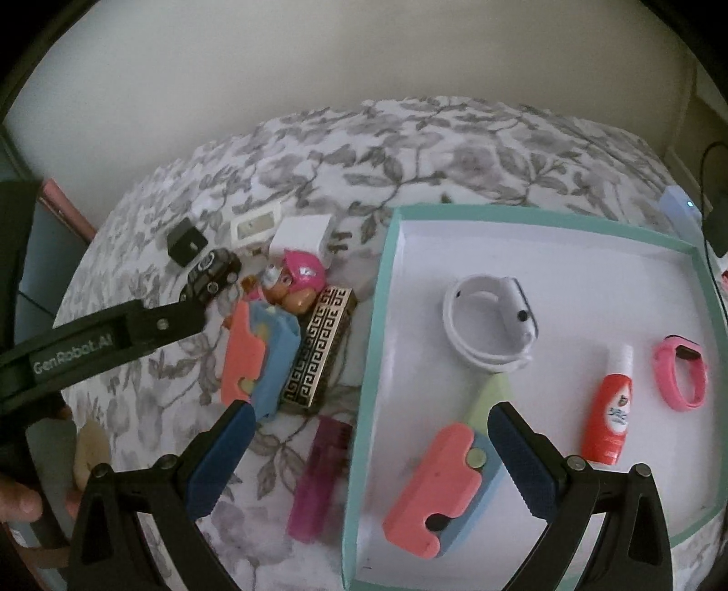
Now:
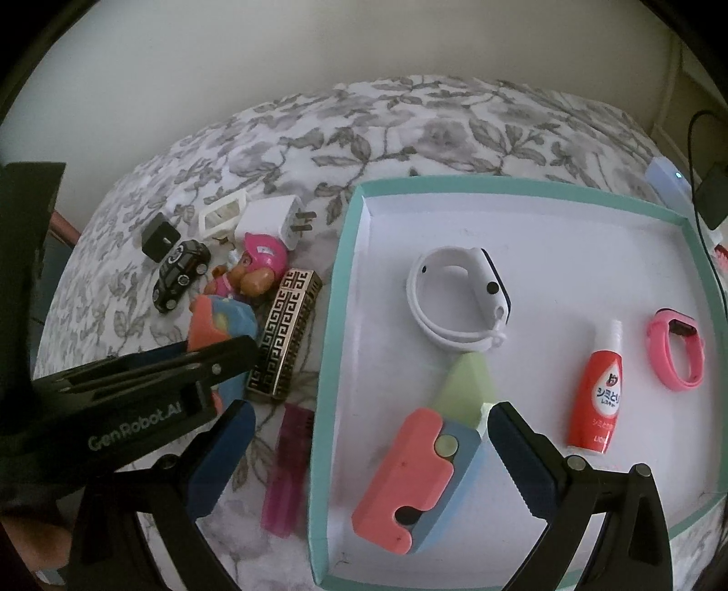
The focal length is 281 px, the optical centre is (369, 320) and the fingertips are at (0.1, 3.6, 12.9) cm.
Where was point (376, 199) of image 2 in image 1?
[411, 223]
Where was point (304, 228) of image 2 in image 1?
[340, 247]
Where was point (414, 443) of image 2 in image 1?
[447, 456]
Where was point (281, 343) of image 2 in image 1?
[319, 357]
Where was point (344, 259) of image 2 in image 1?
[383, 283]
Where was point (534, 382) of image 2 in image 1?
[553, 401]
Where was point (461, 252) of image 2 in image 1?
[494, 281]
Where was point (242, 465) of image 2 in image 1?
[268, 473]
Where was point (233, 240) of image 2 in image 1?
[267, 252]
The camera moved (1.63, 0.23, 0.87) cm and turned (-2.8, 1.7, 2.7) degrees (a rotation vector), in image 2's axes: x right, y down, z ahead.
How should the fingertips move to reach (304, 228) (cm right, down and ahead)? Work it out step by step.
Same point in image 1: (340, 247)
Lens distortion: too large to triangulate
Depth ≈ 18.9 cm
Right of the camera ≈ -4.6 cm
Down from the camera ≈ -6.6 cm
From the fingertips = (right, down, depth) - fingertips = (-4.6, -6.6, 18.9) - (0.1, 3.6, 12.9) = (-4.7, -10.2, 6.0) cm
Between the fingers? no
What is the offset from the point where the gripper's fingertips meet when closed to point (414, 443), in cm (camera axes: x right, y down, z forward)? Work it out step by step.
Same point in image 1: (447, 456)
Lens distortion: too large to triangulate
Depth ≈ 11.1 cm
Right of the camera ≈ 2.0 cm
Down from the camera ≈ 5.3 cm
From the fingertips = (right, down, depth) - fingertips = (2.0, 5.3, 11.1) - (0.1, 3.6, 12.9) = (1.9, 1.7, -1.8) cm
Between the fingers? maybe
